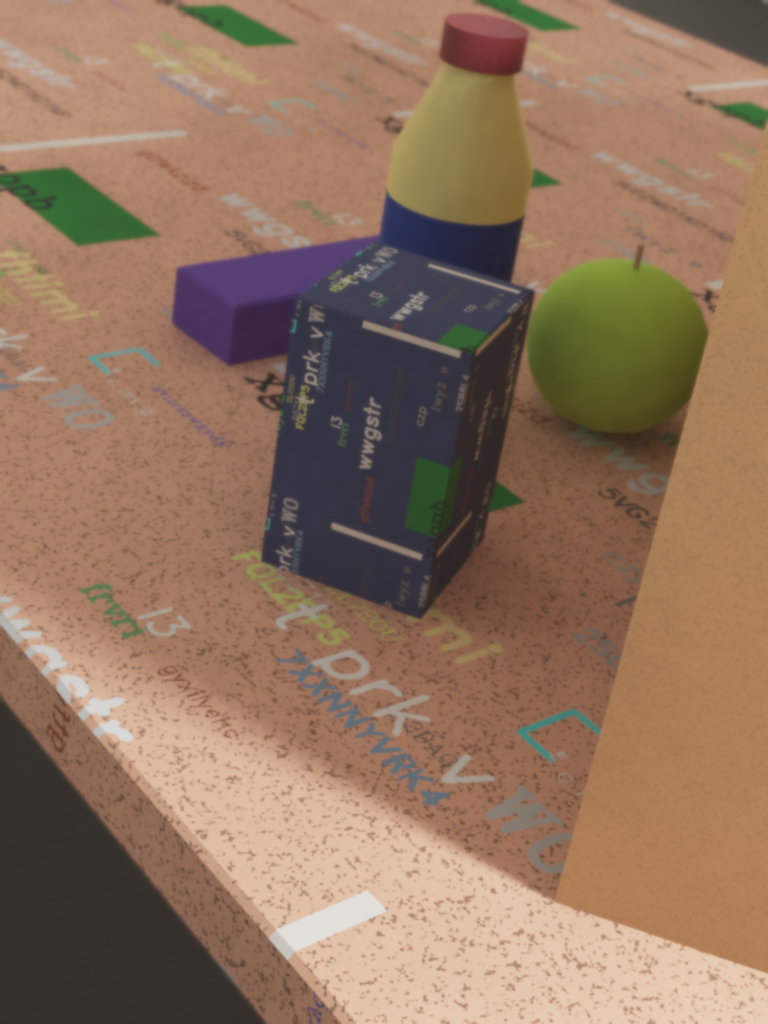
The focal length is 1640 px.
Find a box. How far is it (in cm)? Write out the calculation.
Pixel: (393, 424)
Edges: (352, 594), (423, 256)
Apparent size = √((423 - 352)² + (594 - 256)²) = 345 px
Actual size ≈ 11.4 cm
Distance = focal length × actual size / apparent size = 1640 × 11.4 / 345 = 54.2 cm
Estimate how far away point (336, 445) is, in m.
0.518
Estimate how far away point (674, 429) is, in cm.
68.3
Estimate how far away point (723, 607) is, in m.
0.376
